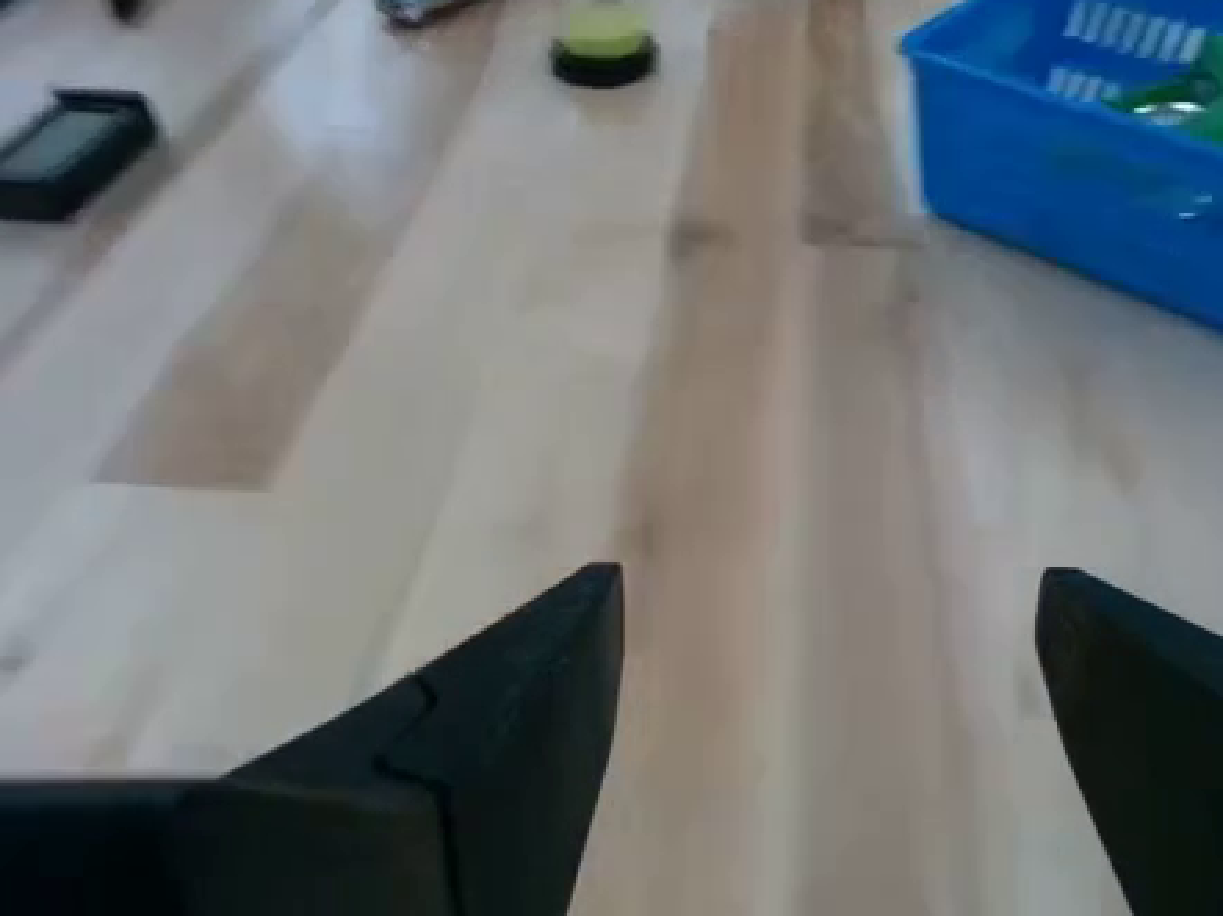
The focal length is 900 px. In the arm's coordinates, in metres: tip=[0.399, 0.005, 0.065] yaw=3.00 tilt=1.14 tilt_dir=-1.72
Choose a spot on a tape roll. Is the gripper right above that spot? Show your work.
Tape roll: at (601, 67)
Going straight down, the gripper lands at: (799, 853)
Error right in the image ≈ -0.070 m
Error up in the image ≈ 0.305 m
Image right, in the arm's axes = (cos(yaw), sin(yaw)) = (cos(3.00), sin(3.00)) = (-0.990, 0.141)
Image up, in the arm's axes = (-sin(yaw), cos(yaw)) = (-0.141, -0.990)
Move = error right * image right + error up * image up = -0.070 * (-0.990, 0.141) + 0.305 * (-0.141, -0.990) = (0.026, -0.312) m
New position = tip + move = (0.399, 0.005) + (0.026, -0.312) = (0.425, -0.307) m
Distance to move = sqrt(0.026^2 + (-0.312)^2) = 0.313 m
Lined up (within 0.02 m)? 0.313 >= 0.02, so no
